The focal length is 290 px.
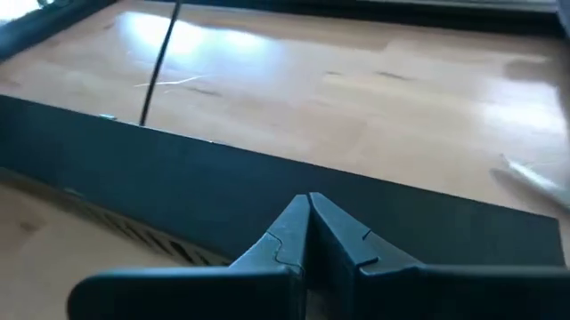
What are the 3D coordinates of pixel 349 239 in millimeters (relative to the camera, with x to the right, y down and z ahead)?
(16, 19, 70)

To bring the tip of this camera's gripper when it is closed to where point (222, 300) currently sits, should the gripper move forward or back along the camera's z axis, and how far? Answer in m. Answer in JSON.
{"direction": "back", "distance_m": 0.076}

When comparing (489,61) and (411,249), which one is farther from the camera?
(489,61)

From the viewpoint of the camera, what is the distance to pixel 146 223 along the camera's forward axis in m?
0.134

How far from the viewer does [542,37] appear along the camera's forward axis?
0.221 m

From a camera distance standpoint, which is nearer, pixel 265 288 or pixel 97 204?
pixel 265 288

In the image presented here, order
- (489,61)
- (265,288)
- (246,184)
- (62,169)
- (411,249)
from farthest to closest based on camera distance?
(489,61)
(62,169)
(246,184)
(411,249)
(265,288)

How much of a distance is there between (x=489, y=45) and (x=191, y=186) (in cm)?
24.5

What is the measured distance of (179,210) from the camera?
0.136m

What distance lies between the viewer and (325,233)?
8.1cm

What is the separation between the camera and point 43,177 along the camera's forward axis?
0.162 meters

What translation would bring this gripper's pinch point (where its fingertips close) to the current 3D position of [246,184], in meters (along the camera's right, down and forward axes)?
(-0.030, -0.007, 0.031)

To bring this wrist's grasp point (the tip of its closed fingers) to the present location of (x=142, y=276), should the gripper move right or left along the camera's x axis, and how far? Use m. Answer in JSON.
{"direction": "left", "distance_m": 0.027}

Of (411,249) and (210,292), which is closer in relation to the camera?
(210,292)

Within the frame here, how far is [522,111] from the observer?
17.9cm

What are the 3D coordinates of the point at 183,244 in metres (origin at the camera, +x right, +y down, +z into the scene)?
(-0.046, 0.038, 0.129)

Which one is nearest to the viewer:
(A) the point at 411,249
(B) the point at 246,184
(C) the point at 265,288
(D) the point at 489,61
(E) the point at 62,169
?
(C) the point at 265,288

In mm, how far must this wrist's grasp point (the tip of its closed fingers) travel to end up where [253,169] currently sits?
48

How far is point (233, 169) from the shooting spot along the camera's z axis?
0.147 metres

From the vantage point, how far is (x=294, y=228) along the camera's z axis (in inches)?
2.99

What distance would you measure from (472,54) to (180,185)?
0.231 metres

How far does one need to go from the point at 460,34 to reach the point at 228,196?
236mm

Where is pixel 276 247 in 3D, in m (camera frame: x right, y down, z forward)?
(-0.002, 0.020, 0.065)

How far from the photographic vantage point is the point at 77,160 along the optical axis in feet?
0.544

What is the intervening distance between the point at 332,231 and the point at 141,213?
0.103m

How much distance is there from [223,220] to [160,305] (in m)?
0.098
